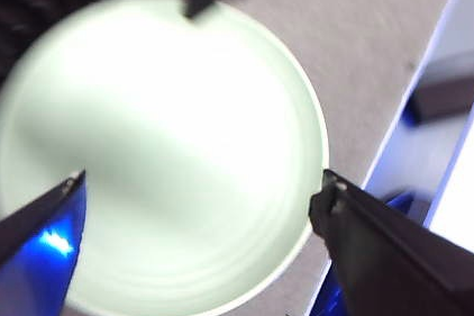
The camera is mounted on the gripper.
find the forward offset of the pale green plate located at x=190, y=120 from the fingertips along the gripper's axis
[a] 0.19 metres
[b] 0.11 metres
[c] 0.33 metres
a
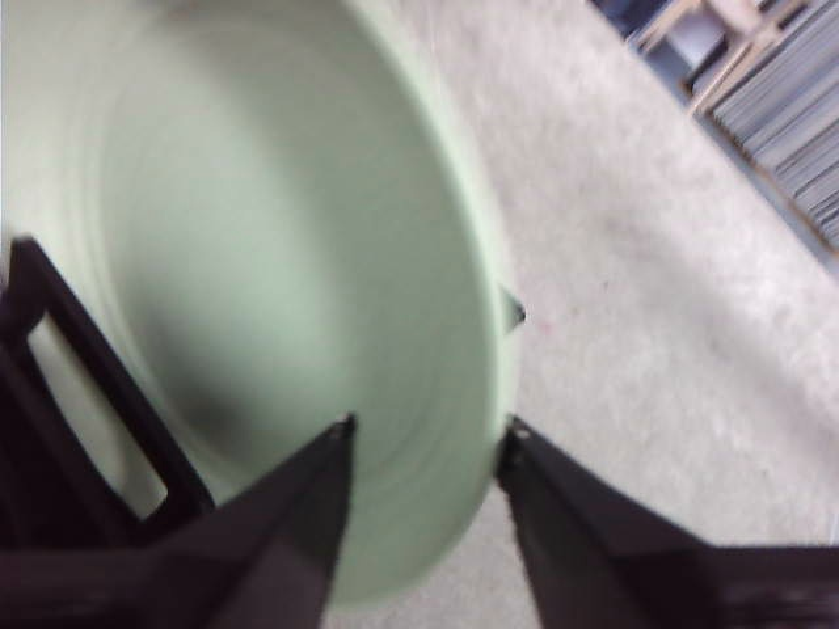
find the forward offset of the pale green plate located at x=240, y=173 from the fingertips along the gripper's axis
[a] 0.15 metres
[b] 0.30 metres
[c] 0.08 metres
c
